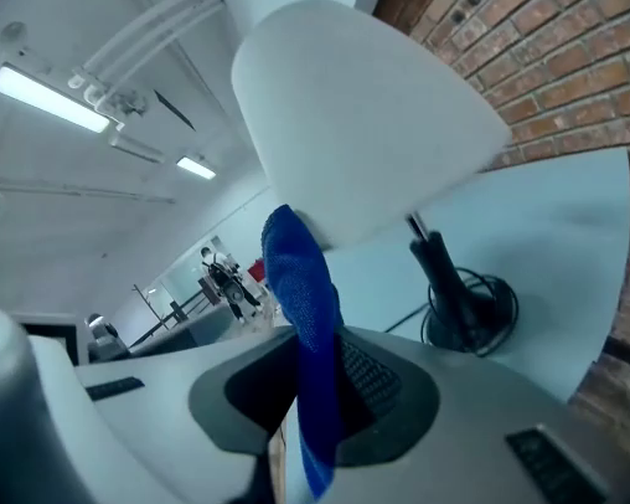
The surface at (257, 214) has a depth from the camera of 4708 millimetres.
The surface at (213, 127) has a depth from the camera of 2669 millimetres.
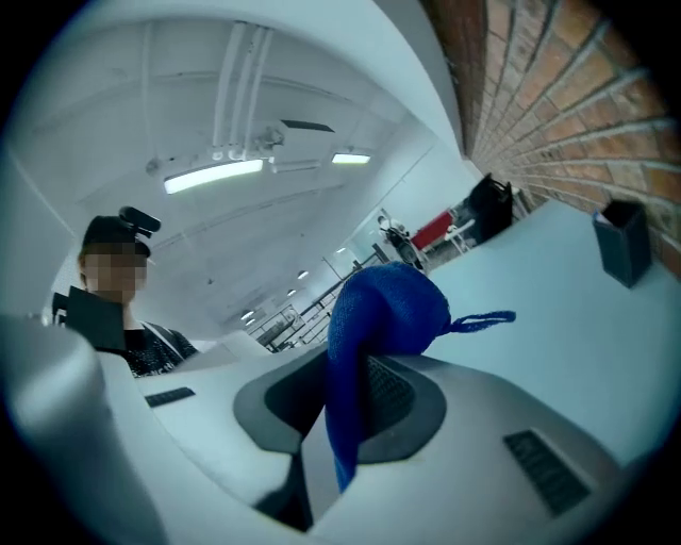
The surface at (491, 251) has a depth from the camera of 587 millimetres.
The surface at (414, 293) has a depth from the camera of 97 millimetres.
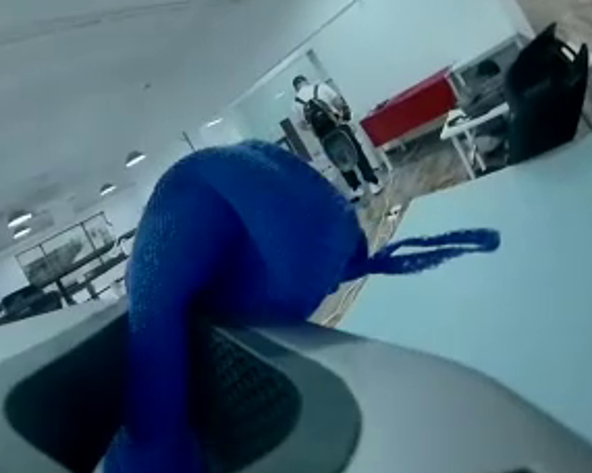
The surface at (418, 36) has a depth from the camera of 3780 millimetres.
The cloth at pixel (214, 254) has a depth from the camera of 98 millimetres.
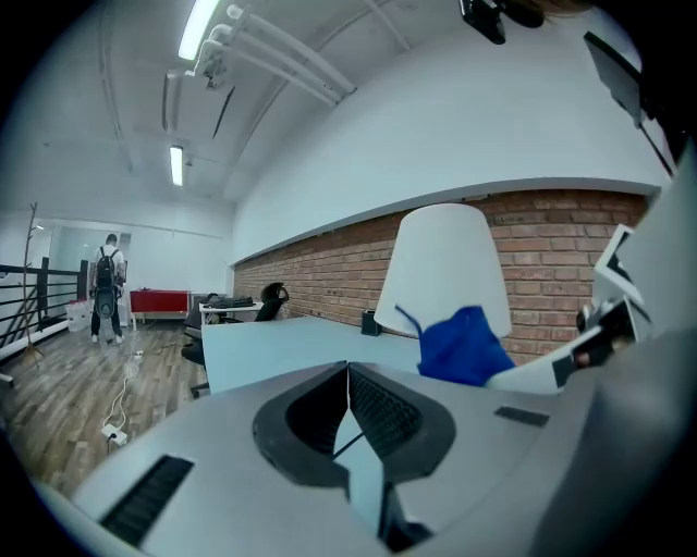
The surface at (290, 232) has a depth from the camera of 1441 millimetres.
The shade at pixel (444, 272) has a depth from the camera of 179 millimetres.
